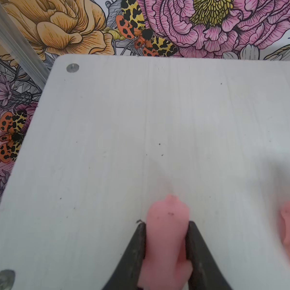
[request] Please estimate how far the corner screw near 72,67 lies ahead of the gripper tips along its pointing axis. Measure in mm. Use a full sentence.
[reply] The remaining forward travel before the fingers are even with the corner screw near 72,67 is 116 millimetres.
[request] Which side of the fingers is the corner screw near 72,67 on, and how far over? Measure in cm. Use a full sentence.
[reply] To line the gripper up with the corner screw near 72,67, it needs to move 9.2 centimetres to the left.
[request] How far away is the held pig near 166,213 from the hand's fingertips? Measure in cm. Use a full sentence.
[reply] The Euclidean distance from the gripper fingertips to the held pig near 166,213 is 1.5 centimetres.
